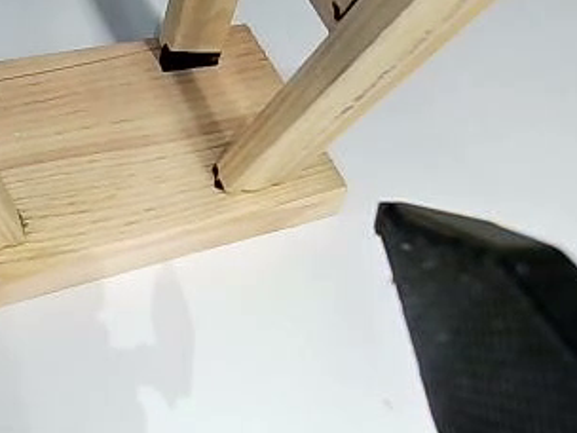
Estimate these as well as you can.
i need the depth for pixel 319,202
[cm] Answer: Around 29.5 cm.
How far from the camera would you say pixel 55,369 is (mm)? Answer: The camera is 245 mm from pixel 55,369.
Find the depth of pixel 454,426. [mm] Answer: 85 mm from the camera.
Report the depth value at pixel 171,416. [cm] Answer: It's roughly 24.9 cm from the lens.
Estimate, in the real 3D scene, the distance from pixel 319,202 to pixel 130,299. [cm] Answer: Roughly 10.5 cm in a straight line.
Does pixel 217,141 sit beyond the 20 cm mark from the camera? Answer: Yes
